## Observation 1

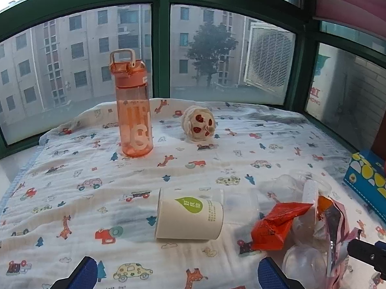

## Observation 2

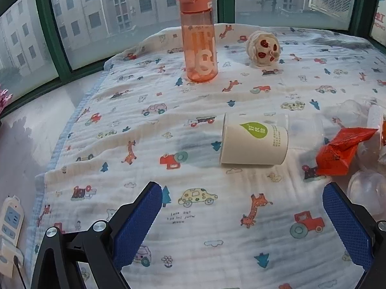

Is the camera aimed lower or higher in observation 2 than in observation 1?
Lower.
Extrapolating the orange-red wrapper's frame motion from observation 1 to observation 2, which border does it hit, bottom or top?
Top.
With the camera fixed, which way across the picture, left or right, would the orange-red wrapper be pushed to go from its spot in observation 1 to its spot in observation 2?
Right.
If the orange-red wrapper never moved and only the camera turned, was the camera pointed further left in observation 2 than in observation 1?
Yes.
